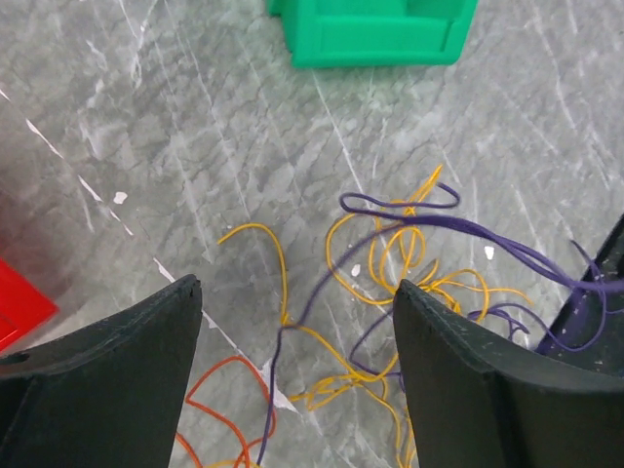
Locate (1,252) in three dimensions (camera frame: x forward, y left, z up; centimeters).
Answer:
(20.5, 15.2, -0.9)

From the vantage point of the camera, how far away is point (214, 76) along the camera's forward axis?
0.852 ft

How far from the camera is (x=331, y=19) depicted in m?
0.240

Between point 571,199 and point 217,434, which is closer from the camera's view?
point 217,434

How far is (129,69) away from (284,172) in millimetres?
107

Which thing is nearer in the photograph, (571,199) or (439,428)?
(439,428)

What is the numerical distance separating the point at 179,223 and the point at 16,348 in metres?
0.097

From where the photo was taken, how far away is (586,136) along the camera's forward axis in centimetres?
36.0

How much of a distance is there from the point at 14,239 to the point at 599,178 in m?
0.421

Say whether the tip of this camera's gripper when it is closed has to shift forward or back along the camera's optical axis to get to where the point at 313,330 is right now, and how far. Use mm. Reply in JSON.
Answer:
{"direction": "forward", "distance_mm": 98}

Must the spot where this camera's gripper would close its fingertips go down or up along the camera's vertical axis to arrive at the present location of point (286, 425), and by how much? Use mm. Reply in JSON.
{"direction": "down", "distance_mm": 88}

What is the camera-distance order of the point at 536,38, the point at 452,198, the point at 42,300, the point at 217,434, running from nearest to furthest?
the point at 42,300, the point at 217,434, the point at 452,198, the point at 536,38

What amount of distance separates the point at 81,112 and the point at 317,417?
21.4cm

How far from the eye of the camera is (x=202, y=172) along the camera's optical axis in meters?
0.245

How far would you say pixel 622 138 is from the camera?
37.5cm

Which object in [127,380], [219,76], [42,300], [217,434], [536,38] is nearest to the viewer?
[127,380]

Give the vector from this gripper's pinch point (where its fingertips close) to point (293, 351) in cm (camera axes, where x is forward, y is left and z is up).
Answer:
(9.2, 0.5, -4.9)

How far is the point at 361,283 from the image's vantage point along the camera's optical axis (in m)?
0.263

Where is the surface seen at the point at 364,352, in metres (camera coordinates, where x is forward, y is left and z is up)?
(0.254, -0.032, -0.072)

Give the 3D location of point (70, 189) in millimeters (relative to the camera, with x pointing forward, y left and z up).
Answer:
(220, 127, 23)

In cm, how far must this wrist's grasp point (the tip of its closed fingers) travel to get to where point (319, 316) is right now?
10.6

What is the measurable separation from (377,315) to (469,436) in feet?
0.612

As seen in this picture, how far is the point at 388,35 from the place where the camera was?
25.8cm

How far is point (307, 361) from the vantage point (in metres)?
0.243

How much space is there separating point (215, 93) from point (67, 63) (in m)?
0.081

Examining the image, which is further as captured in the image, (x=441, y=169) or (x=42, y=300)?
(x=441, y=169)

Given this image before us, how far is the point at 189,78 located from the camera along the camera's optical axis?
25.4cm
